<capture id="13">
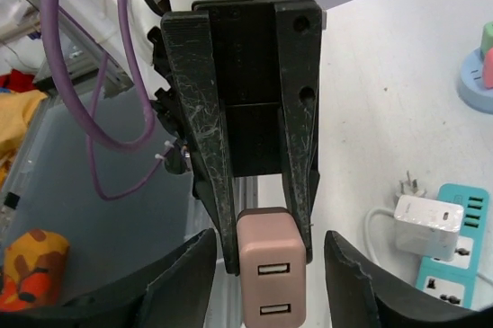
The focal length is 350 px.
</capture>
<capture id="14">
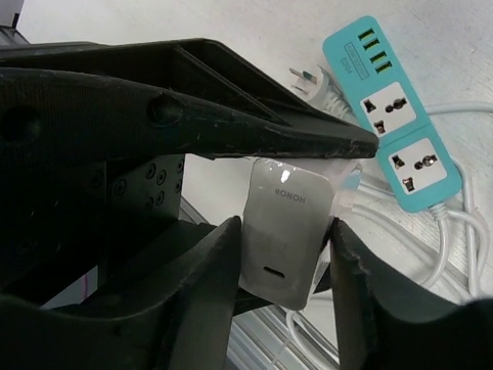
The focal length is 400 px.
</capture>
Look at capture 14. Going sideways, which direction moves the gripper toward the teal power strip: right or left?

right

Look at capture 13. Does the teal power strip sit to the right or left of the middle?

right

